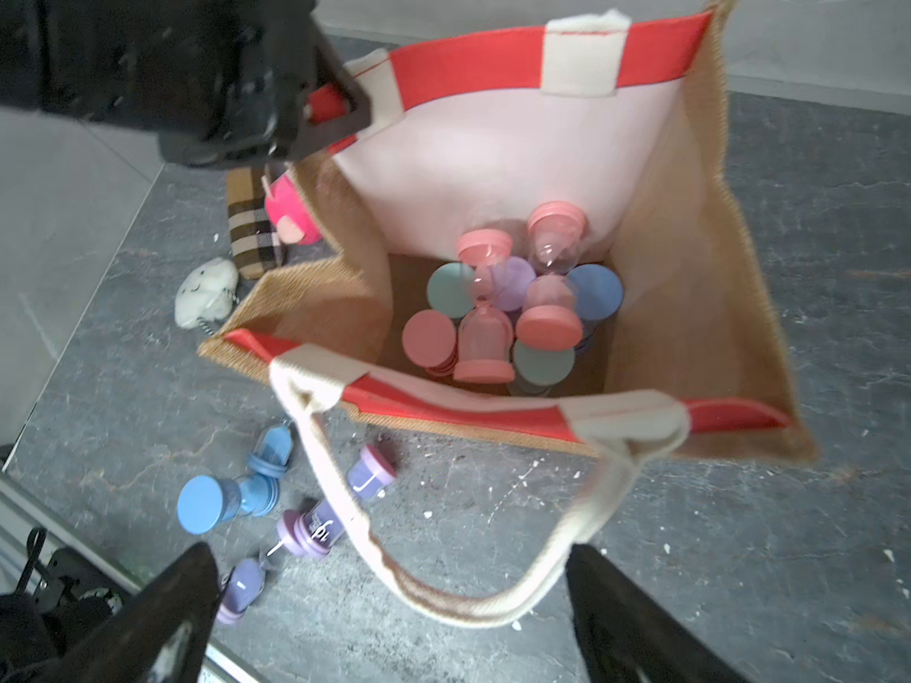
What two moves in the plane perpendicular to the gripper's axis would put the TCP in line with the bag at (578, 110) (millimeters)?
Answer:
right 100 mm, up 101 mm
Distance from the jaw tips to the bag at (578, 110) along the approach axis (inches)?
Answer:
roughly 7.5 in
